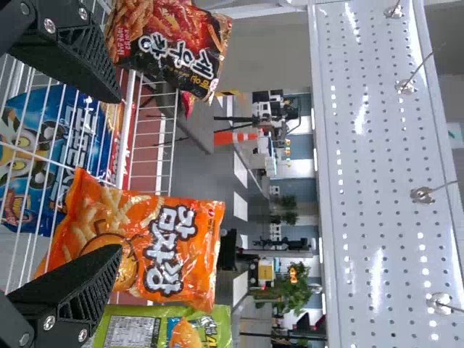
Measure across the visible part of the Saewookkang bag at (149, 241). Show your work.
Real span ≈ 21.3 cm
Endpoints: (61, 223), (217, 256)
Span in the image = √((217 − 61)² + (256 − 223)²) = 159 px
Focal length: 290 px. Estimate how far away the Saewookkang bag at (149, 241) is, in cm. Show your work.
Distance = focal length × real span / span in the image = 290 × 21.3 / 159 = 38.8 cm
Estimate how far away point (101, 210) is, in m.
0.38
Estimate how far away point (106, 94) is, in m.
0.16
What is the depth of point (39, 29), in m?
0.10
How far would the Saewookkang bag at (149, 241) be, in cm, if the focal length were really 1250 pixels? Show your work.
Distance = focal length × real span / span in the image = 1250 × 21.3 / 159 = 167.5 cm
